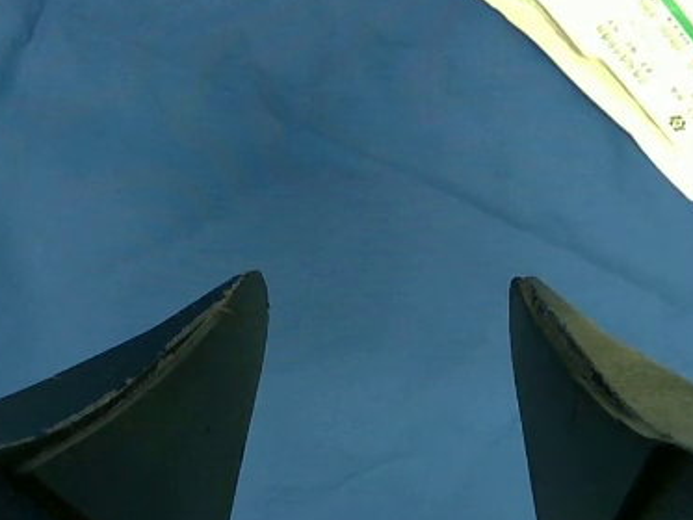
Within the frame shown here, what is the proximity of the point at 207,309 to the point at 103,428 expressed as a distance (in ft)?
0.148

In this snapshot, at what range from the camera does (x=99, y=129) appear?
244mm

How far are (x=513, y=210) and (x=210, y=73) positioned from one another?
0.381ft

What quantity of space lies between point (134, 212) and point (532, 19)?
0.150 meters

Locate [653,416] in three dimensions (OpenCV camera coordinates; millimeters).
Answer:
(32, 17, 76)

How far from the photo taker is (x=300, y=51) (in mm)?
239

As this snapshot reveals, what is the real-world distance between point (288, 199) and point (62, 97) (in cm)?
8.0

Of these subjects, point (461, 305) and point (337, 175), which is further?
point (461, 305)

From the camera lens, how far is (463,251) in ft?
0.879

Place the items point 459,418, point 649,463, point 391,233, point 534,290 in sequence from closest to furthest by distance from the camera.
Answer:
point 649,463 → point 534,290 → point 391,233 → point 459,418

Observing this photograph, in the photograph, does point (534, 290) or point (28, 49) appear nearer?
point (534, 290)

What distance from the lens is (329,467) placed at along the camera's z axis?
11.67 inches

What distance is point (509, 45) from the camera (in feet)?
0.794

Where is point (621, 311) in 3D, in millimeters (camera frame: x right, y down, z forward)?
(108, 20, 281)

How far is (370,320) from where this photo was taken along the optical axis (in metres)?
0.275

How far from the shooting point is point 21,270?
25.7 centimetres

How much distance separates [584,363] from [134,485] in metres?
0.056

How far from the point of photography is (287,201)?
257 millimetres

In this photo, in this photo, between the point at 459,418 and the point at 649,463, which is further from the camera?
the point at 459,418

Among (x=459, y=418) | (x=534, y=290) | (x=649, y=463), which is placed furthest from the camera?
(x=459, y=418)

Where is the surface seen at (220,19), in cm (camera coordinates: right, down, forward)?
(-4.0, -7.7, 23.4)

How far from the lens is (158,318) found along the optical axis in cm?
26.9

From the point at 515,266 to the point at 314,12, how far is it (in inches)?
4.61
